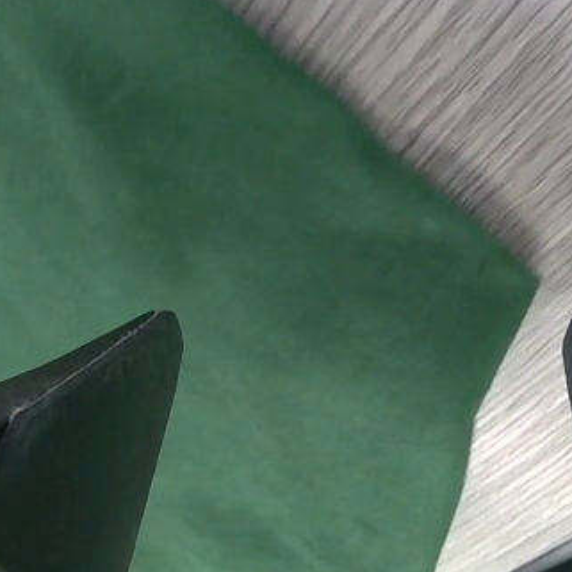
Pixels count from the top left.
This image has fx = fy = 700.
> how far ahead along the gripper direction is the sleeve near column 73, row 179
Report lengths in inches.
Close to 1.3 in.
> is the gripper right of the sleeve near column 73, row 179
yes
